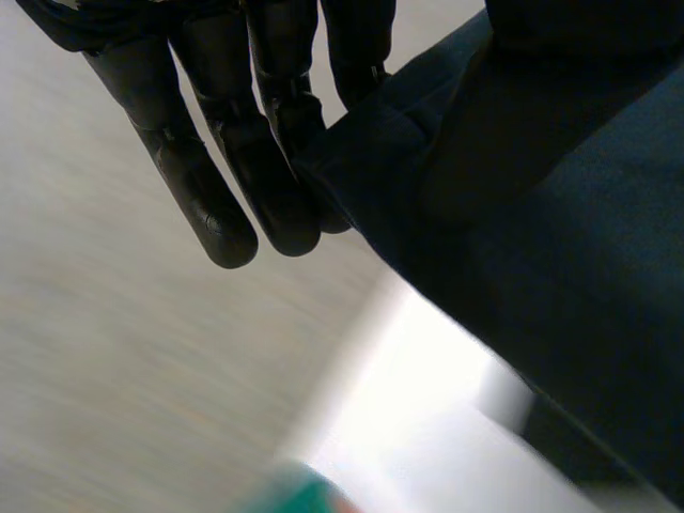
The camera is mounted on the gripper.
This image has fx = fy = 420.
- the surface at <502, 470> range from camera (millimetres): 330
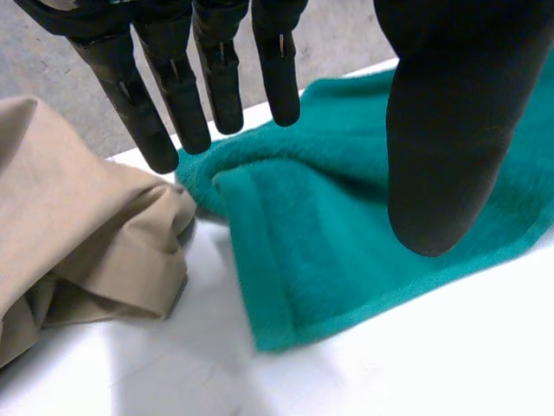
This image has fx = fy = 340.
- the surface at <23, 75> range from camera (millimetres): 528
